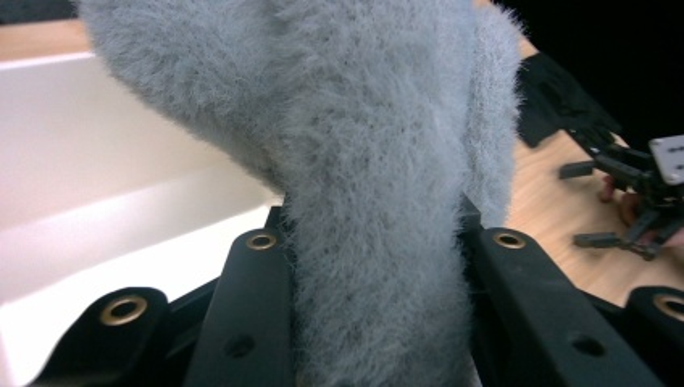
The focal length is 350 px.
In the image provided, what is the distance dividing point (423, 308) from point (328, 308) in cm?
2.0

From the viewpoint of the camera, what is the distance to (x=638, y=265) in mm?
435

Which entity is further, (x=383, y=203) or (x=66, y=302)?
(x=66, y=302)

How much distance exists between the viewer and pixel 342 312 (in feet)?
0.232

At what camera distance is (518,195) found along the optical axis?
17.05 inches

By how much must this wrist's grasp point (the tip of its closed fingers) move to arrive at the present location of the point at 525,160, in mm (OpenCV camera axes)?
(235, -47, 356)

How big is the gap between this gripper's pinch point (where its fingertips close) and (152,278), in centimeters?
23.0

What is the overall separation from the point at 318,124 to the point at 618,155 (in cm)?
49.6

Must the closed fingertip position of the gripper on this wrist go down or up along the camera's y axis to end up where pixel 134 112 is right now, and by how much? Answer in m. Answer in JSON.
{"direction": "up", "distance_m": 0.055}

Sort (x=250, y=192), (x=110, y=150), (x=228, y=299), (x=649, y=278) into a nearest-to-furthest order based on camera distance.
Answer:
(x=228, y=299) < (x=110, y=150) < (x=250, y=192) < (x=649, y=278)

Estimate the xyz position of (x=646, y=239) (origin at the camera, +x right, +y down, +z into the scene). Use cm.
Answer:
(33.6, 5.1, 38.5)

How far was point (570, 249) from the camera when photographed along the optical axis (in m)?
0.415

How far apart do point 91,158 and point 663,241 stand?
1.789ft

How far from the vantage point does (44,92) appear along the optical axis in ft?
0.612

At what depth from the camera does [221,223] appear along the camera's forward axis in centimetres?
30.5

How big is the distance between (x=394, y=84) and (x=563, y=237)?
17.09 inches

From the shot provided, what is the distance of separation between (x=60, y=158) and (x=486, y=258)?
26.8 cm

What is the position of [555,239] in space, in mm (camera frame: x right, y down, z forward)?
(255, 55, 416)

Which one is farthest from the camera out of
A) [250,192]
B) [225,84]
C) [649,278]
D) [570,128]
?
[570,128]

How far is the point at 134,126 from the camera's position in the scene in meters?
0.237

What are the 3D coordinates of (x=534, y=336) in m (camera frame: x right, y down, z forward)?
(0.028, 0.021, 0.051)

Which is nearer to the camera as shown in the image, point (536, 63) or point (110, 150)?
point (110, 150)

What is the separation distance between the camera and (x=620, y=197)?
485mm

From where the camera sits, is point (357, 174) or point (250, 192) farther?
point (250, 192)

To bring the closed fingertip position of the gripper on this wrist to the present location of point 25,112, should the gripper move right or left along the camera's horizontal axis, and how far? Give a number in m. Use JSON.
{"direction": "left", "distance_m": 0.183}

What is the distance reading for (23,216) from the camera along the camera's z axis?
25.0 centimetres
